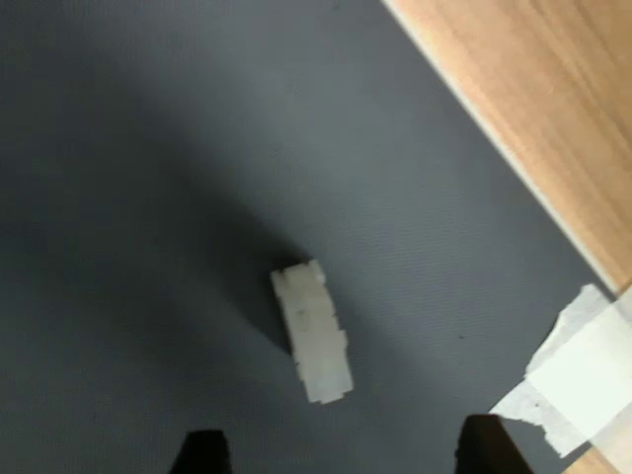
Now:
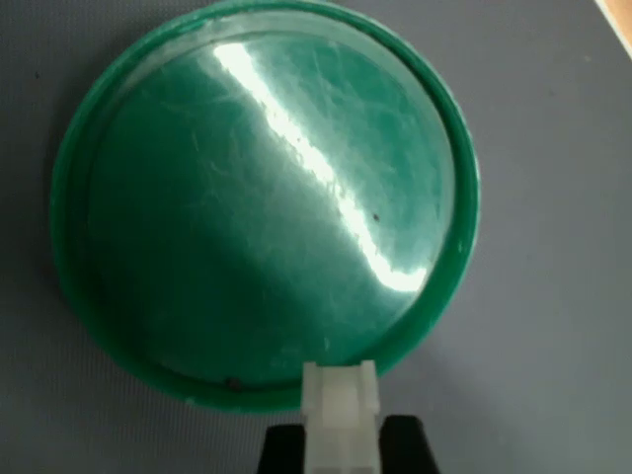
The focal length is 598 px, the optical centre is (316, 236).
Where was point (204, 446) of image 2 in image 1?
out of view
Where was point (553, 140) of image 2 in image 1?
out of view
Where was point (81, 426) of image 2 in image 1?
out of view
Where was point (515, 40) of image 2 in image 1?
out of view
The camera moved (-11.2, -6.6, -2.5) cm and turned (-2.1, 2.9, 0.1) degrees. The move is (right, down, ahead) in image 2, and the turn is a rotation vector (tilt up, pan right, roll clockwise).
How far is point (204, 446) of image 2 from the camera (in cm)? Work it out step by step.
Match in image 1: out of view, so can't triangulate
Estimated depth ≈ 15.7 cm
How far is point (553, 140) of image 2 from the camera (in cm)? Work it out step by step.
Match in image 1: out of view, so can't triangulate
Estimated depth ≈ 14.8 cm
